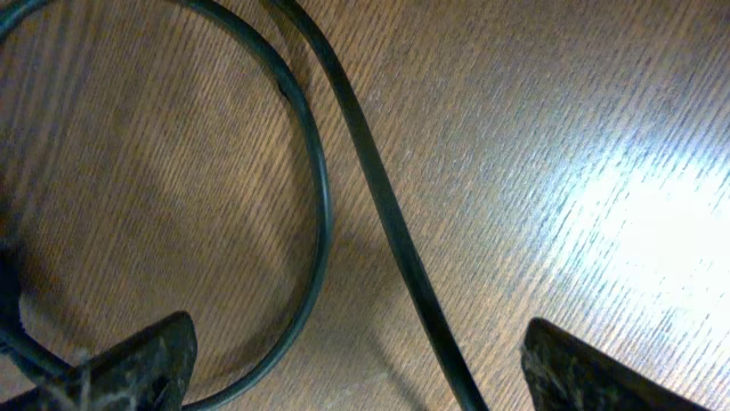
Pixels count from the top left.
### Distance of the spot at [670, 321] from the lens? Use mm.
Maybe 131mm.

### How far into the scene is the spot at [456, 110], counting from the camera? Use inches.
Somewhere near 5.0in.

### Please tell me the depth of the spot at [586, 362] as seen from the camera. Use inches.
Maybe 2.8in.

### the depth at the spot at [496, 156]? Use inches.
5.1in, roughly.

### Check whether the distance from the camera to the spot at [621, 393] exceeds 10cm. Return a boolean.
False

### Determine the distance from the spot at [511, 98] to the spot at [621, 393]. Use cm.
9.4cm

